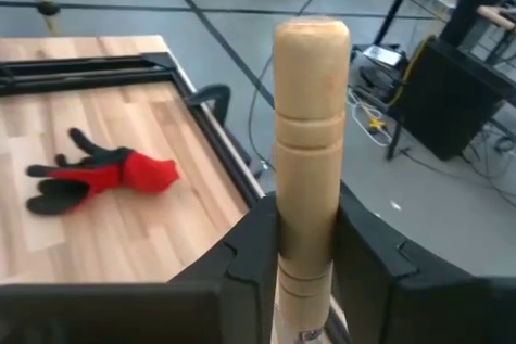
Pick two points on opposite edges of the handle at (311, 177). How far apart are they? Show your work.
Physical size: about 1.6 cm
Edge pixels: (277, 177), (339, 177)
Size in the image = 339 - 277 = 62 px
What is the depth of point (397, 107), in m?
2.535
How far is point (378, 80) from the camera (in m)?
2.877
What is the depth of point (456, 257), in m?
1.799
